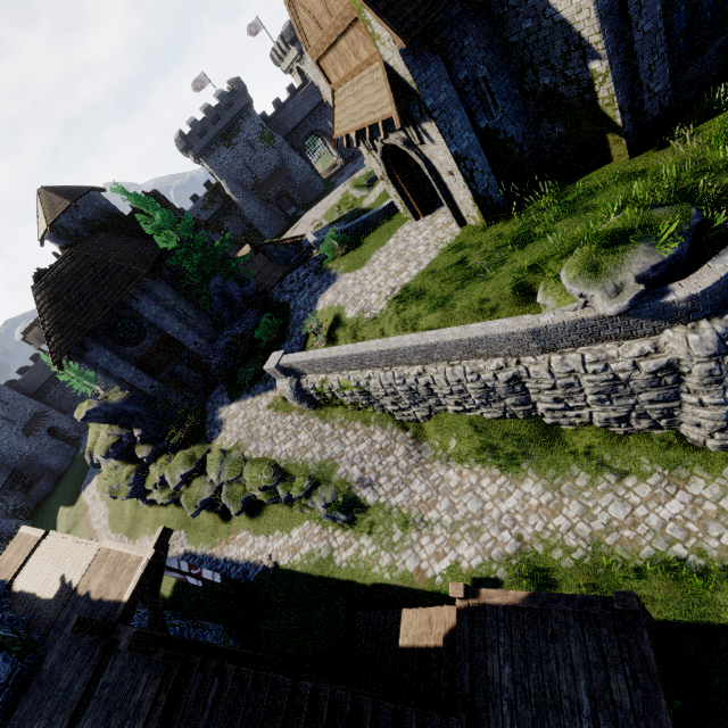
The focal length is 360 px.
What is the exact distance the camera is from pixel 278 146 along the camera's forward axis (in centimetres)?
5222

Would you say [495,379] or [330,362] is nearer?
[495,379]

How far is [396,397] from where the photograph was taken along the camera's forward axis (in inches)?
543

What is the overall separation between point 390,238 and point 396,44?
329 inches

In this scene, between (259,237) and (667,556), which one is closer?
(667,556)

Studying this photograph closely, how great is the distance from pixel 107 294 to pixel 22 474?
144 ft

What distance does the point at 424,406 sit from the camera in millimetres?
13406

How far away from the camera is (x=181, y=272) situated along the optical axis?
93.7 ft

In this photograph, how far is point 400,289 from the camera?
14062 mm

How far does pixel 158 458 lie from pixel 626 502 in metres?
22.6

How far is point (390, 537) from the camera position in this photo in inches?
506

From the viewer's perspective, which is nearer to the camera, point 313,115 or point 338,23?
point 338,23

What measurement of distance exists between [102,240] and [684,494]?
1240 inches

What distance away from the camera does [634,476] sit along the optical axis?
31.9 ft

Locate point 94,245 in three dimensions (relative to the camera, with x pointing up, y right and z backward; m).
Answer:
(7.23, -16.35, -22.12)

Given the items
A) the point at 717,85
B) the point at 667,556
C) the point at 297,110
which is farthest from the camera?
the point at 297,110

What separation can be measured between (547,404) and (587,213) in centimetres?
550

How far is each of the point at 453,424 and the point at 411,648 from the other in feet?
22.1

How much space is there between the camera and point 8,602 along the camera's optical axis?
579 inches

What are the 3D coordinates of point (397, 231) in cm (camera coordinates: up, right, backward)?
(639, 162, -1756)

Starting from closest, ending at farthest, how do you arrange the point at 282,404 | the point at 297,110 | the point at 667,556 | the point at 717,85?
the point at 667,556, the point at 717,85, the point at 282,404, the point at 297,110

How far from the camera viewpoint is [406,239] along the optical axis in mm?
16391

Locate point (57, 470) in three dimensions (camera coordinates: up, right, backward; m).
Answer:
(-13.67, -39.40, -46.78)
